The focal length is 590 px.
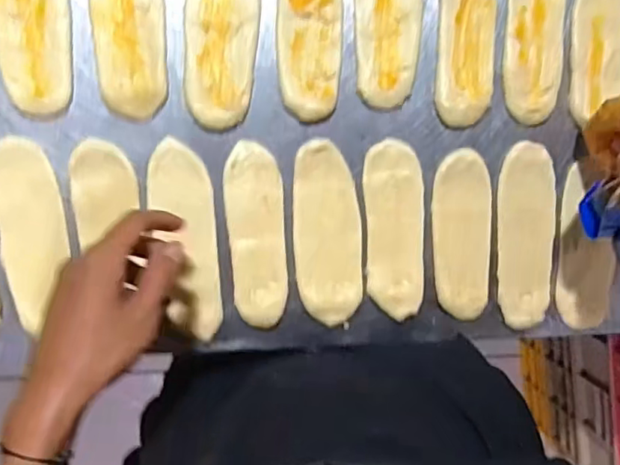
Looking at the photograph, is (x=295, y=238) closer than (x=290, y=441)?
No

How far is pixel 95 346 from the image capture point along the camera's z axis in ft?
1.189

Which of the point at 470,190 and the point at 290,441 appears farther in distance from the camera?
the point at 470,190

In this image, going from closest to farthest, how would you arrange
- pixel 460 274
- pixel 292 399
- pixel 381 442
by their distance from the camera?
pixel 381 442, pixel 292 399, pixel 460 274

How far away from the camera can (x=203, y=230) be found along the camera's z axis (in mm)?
547

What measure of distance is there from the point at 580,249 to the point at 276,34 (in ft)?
1.196

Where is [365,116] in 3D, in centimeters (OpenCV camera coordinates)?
(5.3, -11.0, 55.7)

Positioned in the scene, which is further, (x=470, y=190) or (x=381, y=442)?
(x=470, y=190)

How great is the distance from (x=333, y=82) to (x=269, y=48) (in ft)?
0.218

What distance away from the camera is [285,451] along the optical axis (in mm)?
403

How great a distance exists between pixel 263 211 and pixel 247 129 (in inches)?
3.01

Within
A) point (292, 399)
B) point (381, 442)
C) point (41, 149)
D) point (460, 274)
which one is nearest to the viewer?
point (381, 442)

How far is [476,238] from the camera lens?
57.4cm

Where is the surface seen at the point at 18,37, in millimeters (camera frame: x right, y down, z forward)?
(-250, -167, 511)

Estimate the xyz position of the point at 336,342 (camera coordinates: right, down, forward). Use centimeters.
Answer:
(2.7, 10.9, 57.8)

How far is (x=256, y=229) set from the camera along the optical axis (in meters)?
0.551

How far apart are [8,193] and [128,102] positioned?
0.130 metres

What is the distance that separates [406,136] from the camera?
559 millimetres

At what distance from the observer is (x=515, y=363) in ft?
4.648

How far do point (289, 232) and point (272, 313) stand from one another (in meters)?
0.078

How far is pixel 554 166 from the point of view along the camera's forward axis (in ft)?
1.893

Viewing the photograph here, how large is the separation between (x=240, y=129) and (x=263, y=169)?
0.042m

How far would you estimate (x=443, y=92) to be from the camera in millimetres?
552
